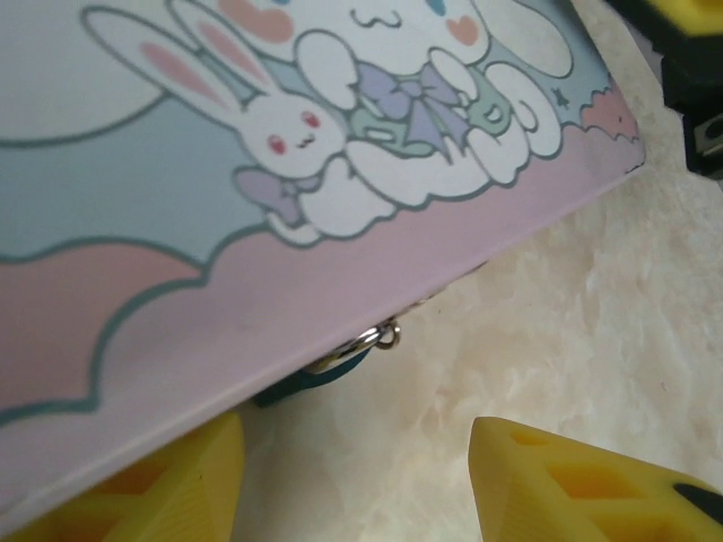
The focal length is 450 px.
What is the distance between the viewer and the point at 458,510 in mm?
137

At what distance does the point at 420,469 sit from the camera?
0.441 ft

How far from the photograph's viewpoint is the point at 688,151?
0.14m

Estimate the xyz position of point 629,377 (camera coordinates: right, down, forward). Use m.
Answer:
(0.135, 0.050, 0.216)

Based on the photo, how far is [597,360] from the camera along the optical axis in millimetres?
205

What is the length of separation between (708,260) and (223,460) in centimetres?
38.4

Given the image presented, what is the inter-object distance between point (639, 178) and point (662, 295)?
0.09 m

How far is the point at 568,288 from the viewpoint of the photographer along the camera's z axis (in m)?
0.21

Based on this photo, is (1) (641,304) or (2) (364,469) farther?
(1) (641,304)

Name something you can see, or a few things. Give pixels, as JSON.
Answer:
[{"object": "teal padlock", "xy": [303, 383]}, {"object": "tin", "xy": [282, 169]}]

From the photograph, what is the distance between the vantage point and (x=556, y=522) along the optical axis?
5.7 centimetres

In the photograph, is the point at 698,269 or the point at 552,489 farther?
the point at 698,269

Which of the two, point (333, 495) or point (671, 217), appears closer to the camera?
point (333, 495)

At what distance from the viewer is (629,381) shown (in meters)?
0.21

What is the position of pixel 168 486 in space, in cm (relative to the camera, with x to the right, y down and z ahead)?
(-2.6, 3.0, 6.3)

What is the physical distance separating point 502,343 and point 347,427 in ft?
0.26

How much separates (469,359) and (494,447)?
8.2 centimetres

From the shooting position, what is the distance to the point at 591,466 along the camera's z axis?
71 mm
